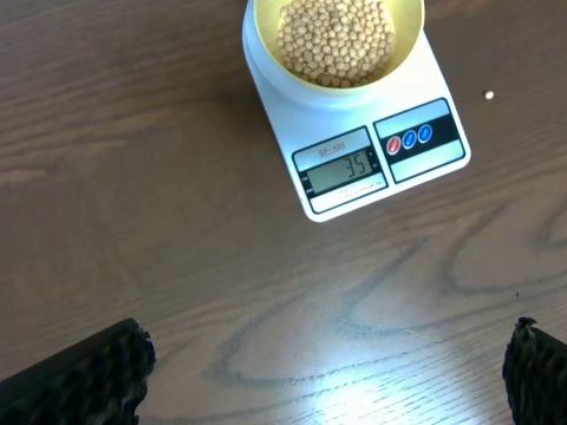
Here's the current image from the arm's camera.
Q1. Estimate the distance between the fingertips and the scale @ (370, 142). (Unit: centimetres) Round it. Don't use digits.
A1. twenty-five centimetres

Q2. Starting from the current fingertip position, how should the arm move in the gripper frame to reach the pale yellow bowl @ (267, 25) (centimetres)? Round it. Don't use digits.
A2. five centimetres to the left, seven centimetres up, twenty-four centimetres forward

